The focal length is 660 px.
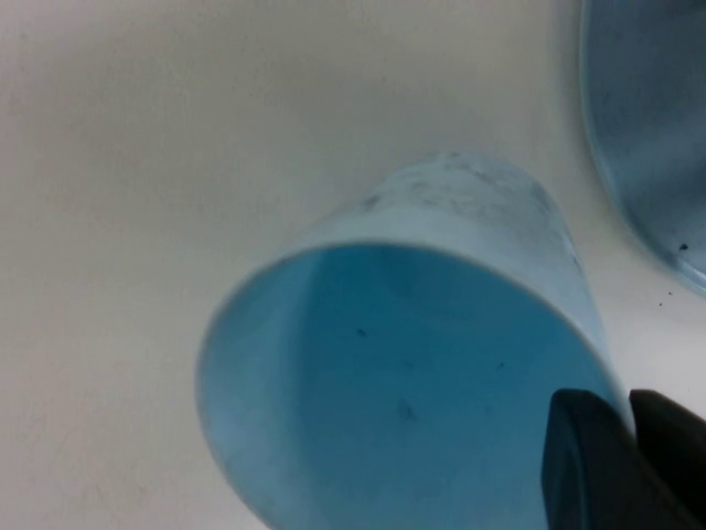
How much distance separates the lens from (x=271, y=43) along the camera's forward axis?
0.650ft

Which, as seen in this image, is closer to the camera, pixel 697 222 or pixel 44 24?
pixel 44 24

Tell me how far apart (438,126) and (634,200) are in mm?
70

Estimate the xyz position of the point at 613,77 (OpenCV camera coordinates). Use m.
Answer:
(0.082, -0.061, 0.207)

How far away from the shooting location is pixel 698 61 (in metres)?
0.206

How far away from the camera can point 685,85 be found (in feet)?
0.683

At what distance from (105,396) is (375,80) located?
13.4 cm

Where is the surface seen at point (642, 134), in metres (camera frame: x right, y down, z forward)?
(0.093, -0.044, 0.212)

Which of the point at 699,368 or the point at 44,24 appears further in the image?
the point at 699,368

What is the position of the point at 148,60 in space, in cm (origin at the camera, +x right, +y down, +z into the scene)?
(-5.8, -6.2, 19.5)

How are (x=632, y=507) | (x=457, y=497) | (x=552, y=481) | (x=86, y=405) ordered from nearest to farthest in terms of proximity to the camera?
(x=632, y=507)
(x=552, y=481)
(x=457, y=497)
(x=86, y=405)

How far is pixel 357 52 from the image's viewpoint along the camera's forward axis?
7.93 inches

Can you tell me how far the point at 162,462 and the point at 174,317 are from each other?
0.172 feet

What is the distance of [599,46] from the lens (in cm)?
20.6

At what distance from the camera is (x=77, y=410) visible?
0.221m

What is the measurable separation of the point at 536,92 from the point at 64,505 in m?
0.208

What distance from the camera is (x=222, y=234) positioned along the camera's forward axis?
211mm

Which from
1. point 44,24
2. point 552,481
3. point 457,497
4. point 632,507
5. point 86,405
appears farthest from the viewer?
point 86,405

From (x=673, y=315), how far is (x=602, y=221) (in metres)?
0.045

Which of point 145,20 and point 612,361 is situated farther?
point 612,361

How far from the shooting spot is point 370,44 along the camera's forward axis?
201 mm

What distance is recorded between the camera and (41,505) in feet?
0.748

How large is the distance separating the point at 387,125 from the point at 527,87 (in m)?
0.046
